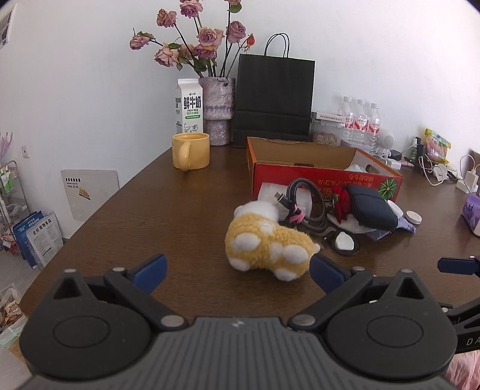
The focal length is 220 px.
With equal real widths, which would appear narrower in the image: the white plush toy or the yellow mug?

the yellow mug

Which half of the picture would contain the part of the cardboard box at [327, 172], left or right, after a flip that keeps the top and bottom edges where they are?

left

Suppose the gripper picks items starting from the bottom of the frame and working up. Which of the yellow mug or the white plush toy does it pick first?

the white plush toy

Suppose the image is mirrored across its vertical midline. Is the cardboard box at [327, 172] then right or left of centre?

left

